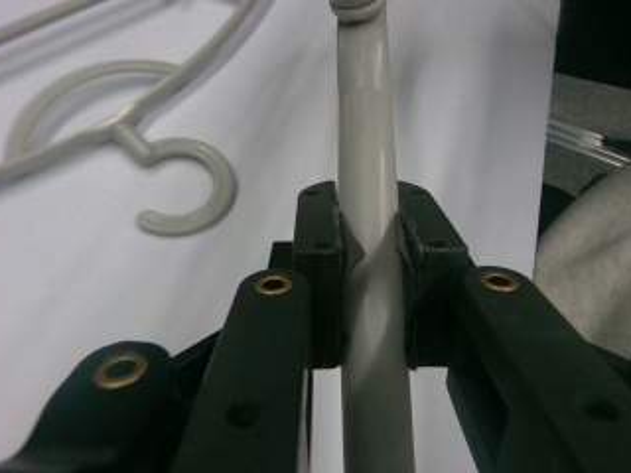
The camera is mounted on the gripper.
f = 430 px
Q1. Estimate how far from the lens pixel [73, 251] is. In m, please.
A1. About 0.231 meters

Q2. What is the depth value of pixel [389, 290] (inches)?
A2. About 3.7 inches

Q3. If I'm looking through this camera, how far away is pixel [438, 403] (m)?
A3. About 0.209 meters

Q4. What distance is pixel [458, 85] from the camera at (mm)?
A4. About 326 millimeters

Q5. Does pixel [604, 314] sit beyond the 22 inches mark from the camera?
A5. No

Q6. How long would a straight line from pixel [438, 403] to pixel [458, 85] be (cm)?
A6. About 23.7 centimeters

